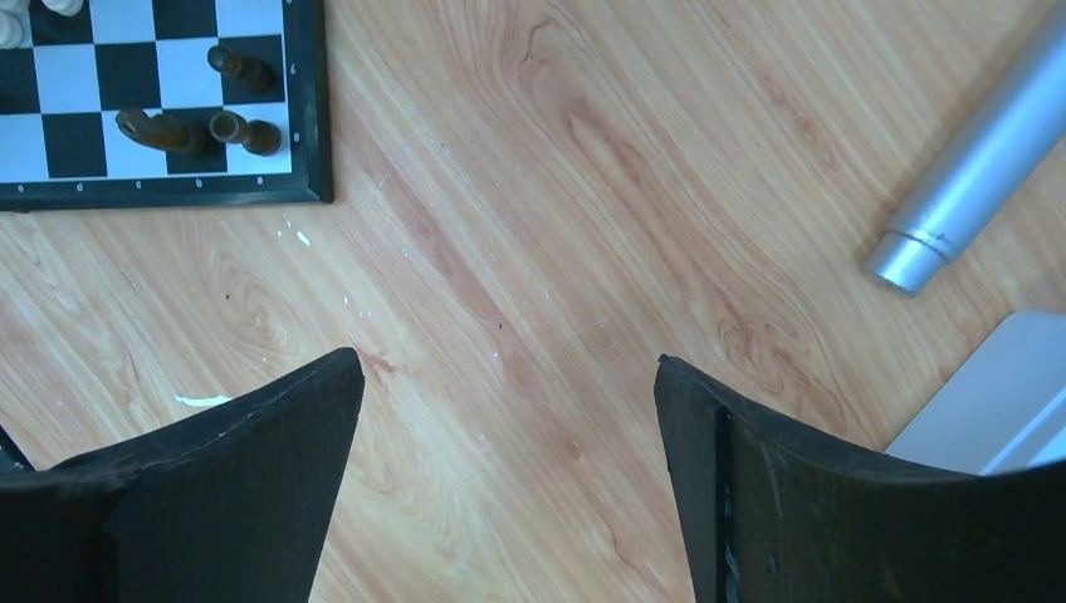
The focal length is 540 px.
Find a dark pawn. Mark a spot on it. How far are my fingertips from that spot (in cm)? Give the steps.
Where the fingertips would meet: at (506, 364), depth ≈ 14.9 cm
Dark pawn: at (241, 68), depth ≈ 24.0 cm
Forward = object depth - fingertip depth = 24.0 - 14.9 = 9.1 cm
Right of the fingertips ≈ -12.2 cm
Down from the fingertips ≈ -12.1 cm
Distance = √(forward² + right² + down²) = √(9.1² + (-12.2)² + (-12.1)²) = 19.4 cm
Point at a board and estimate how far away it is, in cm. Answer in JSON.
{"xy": [108, 59], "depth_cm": 25.9}
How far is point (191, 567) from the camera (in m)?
0.073
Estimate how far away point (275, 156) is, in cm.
25.7
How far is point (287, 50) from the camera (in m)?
0.252
